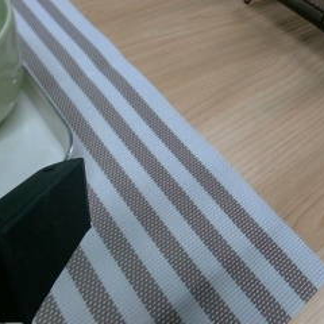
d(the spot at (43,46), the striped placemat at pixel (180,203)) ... 189 mm.
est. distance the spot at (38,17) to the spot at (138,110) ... 155 mm.
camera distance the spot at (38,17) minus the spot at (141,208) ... 111 mm.
